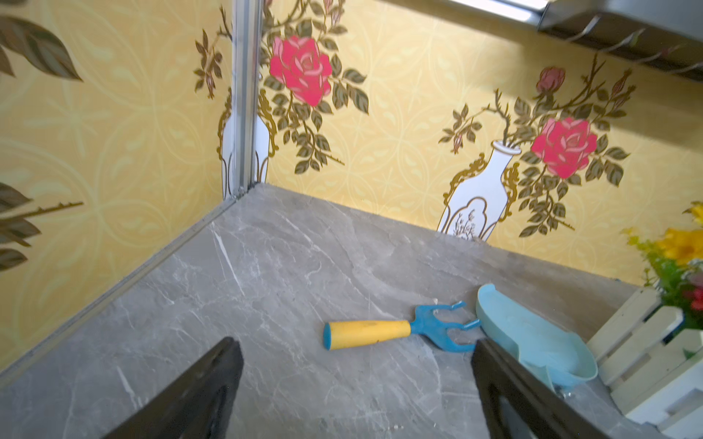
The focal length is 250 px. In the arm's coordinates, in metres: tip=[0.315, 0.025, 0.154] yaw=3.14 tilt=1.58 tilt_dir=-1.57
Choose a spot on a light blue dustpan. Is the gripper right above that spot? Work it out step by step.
Light blue dustpan: at (553, 352)
Where the gripper would land: below the picture
Offset right in the picture ~ 0.310 m
Offset up in the picture ~ 0.153 m
Picture right, in the arm's axes = (cos(yaw), sin(yaw)) = (cos(3.14), sin(3.14)) = (-1.000, 0.002)
Picture up, in the arm's axes = (-sin(yaw), cos(yaw)) = (-0.002, -1.000)
Move = offset right * picture right + offset up * picture up = 0.310 * (-1.000, 0.002) + 0.153 * (-0.002, -1.000) = (-0.310, -0.152) m
Goal = tip + move = (0.315, 0.025) + (-0.310, -0.152) = (0.005, -0.127) m
Length of the move = sqrt((-0.310)**2 + (-0.152)**2) = 0.345 m
Lined up (within 0.02 m)? 0.345 >= 0.02, so no
